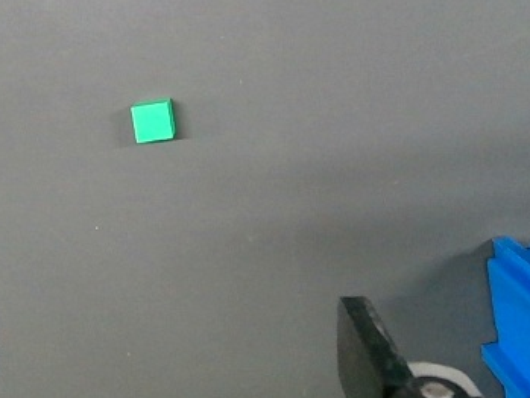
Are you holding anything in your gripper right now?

No.

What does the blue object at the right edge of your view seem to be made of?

Probably plastic.

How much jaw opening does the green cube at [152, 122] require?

4.3 centimeters

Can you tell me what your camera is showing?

A small green cube sits on a plain grey surface, with a blue ridged object partly visible at the right edge and part of a dark gripper at the bottom.

